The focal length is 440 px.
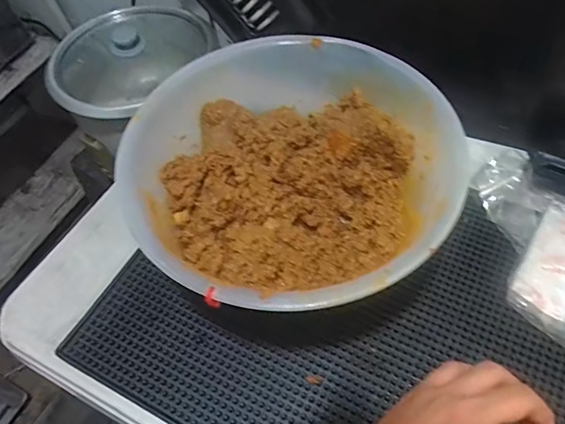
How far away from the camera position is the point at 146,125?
33.8cm

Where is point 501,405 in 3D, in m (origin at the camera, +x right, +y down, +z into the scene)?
(0.133, 0.117, 0.257)

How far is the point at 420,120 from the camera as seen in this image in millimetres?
347

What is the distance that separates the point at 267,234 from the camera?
1.120ft

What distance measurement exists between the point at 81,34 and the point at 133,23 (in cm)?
12.4

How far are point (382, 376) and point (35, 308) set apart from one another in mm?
288

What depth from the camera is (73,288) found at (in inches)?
15.07

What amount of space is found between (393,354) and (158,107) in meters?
0.263

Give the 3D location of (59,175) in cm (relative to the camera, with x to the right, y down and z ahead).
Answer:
(-65.9, -10.9, 136.1)

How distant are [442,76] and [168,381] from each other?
1.345ft

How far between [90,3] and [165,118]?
33.27 inches

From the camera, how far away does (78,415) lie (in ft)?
3.351

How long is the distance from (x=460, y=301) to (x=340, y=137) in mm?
172

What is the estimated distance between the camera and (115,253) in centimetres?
39.2

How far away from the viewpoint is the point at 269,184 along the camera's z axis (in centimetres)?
37.3

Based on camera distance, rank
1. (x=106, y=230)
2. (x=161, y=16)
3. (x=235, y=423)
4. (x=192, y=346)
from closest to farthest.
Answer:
(x=235, y=423), (x=192, y=346), (x=106, y=230), (x=161, y=16)

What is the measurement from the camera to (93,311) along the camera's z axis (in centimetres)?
37.3

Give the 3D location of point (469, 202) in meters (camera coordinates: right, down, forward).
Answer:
(0.176, -0.009, 0.400)

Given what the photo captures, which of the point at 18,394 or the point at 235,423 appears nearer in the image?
the point at 235,423

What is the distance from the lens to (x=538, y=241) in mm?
361

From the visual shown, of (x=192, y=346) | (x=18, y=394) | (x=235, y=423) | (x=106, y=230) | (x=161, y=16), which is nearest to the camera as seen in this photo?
(x=235, y=423)

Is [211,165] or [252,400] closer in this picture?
[252,400]
